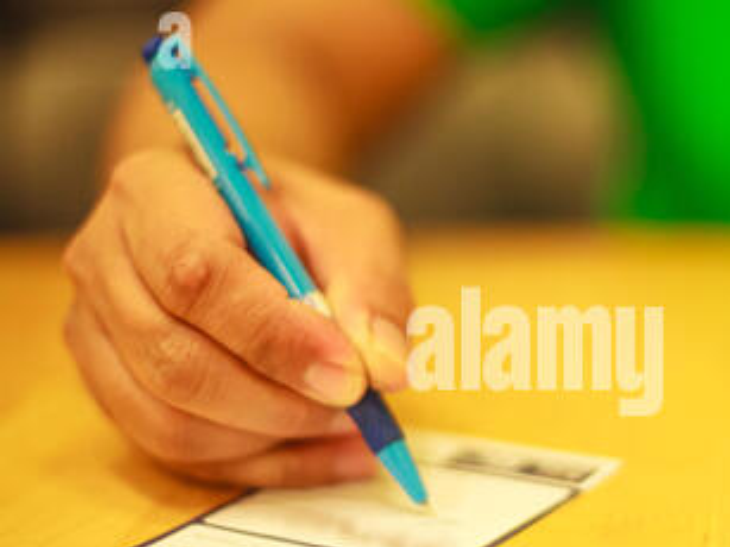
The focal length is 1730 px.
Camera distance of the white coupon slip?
0.396 m
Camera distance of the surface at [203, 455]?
0.417 m
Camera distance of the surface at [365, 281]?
0.425 m
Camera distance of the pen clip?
0.431 m
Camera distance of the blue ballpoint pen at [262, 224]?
0.417 m
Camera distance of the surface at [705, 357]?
0.522 m
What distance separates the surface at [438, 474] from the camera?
0.430 m
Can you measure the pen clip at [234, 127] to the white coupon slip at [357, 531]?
0.109 m
